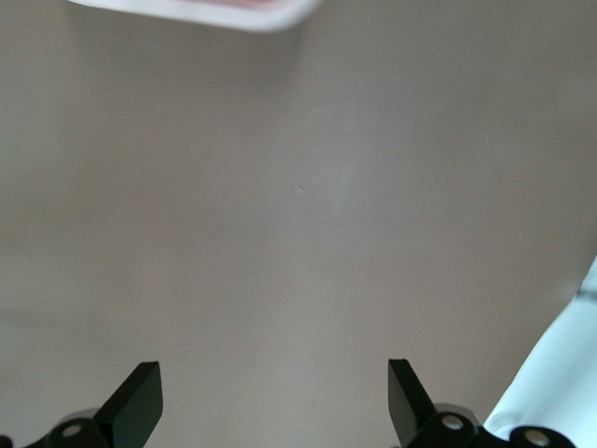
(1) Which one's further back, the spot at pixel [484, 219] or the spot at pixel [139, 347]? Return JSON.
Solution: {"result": "spot at pixel [139, 347]"}
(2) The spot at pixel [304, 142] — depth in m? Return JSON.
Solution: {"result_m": 0.474}
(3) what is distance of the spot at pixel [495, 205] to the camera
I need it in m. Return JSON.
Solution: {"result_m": 0.505}
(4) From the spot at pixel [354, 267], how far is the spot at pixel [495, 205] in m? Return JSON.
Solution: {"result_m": 0.209}
